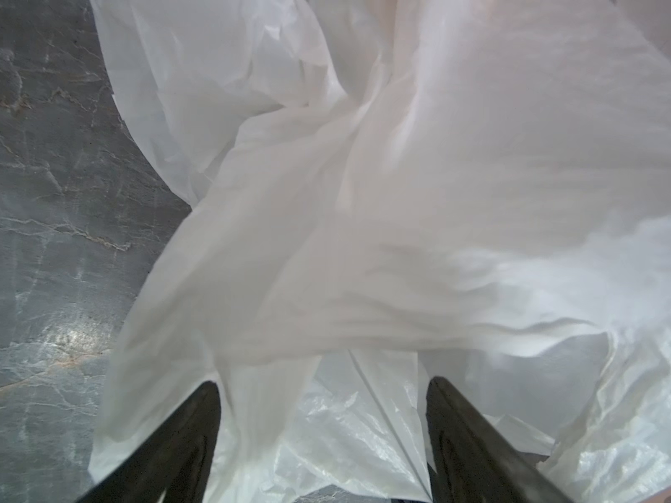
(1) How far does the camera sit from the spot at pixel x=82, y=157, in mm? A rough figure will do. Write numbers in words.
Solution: One hundred forty-seven millimetres
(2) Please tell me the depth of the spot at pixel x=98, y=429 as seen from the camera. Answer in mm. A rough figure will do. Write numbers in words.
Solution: One hundred sixty-six millimetres
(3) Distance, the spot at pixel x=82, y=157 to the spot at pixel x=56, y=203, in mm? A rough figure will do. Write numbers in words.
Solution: Twenty-seven millimetres
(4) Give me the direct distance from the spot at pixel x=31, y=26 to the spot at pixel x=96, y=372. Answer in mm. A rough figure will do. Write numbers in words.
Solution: One hundred seventy-six millimetres
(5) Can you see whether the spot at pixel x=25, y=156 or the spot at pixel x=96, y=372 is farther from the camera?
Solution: The spot at pixel x=96, y=372
